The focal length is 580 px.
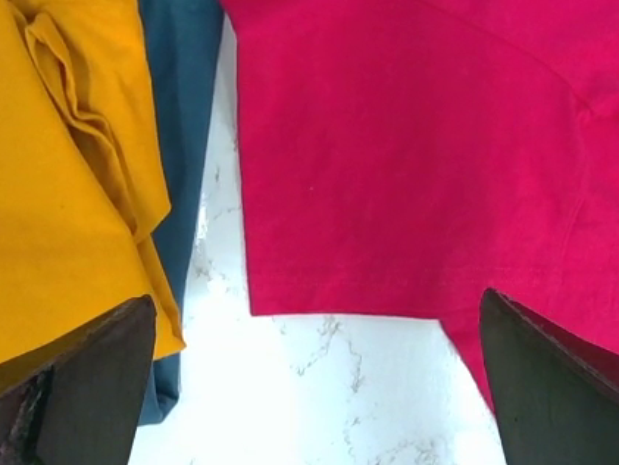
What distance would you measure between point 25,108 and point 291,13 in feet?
0.460

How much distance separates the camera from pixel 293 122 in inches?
11.60

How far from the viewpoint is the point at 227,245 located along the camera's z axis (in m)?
0.301

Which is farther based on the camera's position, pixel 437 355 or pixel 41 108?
pixel 437 355

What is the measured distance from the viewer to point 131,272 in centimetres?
22.7

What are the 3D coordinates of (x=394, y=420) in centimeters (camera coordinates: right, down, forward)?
(4.7, 10.3, 31.6)

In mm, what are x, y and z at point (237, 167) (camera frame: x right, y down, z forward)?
(-37, -34, 299)

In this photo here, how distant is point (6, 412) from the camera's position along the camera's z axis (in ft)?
0.262

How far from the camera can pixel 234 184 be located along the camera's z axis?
0.299 m

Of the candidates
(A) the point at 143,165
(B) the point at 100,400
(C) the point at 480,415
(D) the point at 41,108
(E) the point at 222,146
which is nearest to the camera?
(B) the point at 100,400

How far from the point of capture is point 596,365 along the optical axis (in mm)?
94

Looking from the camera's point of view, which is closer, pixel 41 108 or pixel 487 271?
pixel 41 108

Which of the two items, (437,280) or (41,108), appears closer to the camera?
(41,108)

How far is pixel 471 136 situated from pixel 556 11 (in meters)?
0.079

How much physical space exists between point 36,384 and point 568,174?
28.5 centimetres

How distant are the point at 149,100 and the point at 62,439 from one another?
173mm

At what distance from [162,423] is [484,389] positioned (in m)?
0.176

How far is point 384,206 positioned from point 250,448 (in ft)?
0.489

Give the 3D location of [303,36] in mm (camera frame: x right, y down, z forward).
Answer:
(-3, -99, 289)

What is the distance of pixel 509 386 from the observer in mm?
124

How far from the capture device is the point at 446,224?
0.303 m

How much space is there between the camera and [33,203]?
0.219 metres

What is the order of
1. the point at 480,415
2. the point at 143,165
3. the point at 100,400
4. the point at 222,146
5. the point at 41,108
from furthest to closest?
1. the point at 480,415
2. the point at 222,146
3. the point at 143,165
4. the point at 41,108
5. the point at 100,400
